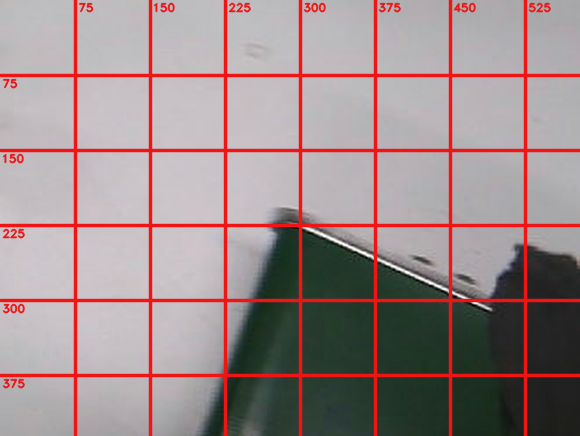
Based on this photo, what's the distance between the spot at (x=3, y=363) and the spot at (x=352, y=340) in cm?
12.5
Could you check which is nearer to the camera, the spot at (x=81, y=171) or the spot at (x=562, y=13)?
spot at (x=81, y=171)
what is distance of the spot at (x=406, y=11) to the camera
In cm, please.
35.6
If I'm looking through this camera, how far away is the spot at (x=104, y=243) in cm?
31.2
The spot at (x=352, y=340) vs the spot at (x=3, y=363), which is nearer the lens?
spot at (x=352, y=340)
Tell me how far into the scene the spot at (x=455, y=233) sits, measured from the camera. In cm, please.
33.5
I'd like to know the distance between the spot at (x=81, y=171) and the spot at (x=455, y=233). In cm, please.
14.3
